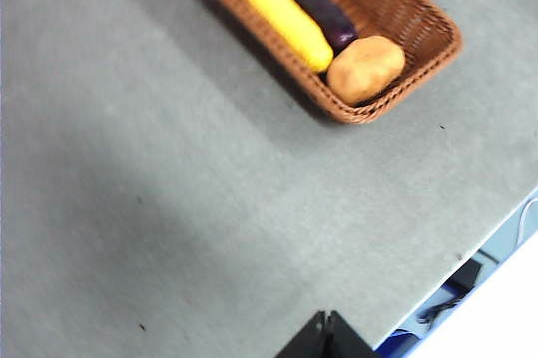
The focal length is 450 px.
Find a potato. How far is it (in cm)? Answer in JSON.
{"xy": [371, 62], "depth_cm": 47.1}
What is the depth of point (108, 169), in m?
0.435
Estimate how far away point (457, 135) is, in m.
0.540
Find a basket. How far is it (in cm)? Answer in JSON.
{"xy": [411, 20], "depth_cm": 52.5}
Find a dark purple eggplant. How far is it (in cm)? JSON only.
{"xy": [340, 32], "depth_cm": 48.4}
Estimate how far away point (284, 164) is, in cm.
47.8
